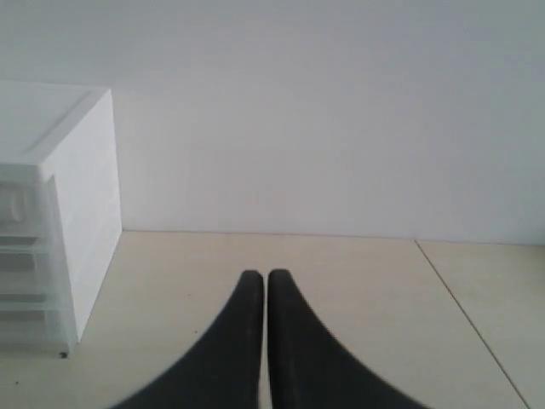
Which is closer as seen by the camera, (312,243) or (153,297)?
(153,297)

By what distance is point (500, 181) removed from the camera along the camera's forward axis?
2.294ft

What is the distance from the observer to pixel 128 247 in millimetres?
661

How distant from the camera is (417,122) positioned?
638mm

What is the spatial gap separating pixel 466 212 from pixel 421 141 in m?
0.169

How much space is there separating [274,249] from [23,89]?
1.380 ft

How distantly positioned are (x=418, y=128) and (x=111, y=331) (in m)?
0.511

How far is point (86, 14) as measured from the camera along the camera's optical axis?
53.4 cm

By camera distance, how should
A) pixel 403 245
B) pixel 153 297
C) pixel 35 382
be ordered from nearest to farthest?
pixel 35 382
pixel 153 297
pixel 403 245

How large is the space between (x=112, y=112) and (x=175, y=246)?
0.748 feet

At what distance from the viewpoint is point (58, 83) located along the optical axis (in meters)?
0.573

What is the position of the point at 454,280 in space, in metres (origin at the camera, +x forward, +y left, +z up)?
(0.662, -0.286, -0.147)

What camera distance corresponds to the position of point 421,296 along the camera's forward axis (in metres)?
0.619

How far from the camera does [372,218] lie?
28.33 inches

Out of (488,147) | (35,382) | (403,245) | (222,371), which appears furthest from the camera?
(403,245)

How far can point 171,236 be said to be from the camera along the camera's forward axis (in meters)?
0.697

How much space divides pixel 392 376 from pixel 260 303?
0.461 metres

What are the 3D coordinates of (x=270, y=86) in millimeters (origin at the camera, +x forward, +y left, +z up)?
(595, 1, 142)

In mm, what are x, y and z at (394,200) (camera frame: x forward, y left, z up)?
(705, -207, -23)

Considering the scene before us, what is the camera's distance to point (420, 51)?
23.07 inches

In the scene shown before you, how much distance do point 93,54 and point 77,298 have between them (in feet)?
1.022

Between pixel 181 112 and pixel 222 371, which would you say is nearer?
pixel 222 371

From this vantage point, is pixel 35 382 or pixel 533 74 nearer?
pixel 35 382
